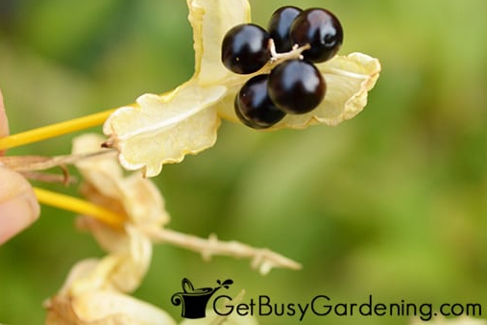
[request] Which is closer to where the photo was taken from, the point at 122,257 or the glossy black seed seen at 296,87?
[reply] the glossy black seed seen at 296,87
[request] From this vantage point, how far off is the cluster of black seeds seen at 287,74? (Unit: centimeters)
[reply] 10.6 cm
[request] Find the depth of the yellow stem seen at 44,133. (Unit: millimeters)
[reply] 114 mm
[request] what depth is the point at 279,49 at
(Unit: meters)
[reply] 0.111 m
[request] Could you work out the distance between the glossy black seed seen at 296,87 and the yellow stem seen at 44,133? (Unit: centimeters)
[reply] 2.5 cm
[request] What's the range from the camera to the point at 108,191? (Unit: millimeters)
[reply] 135 mm
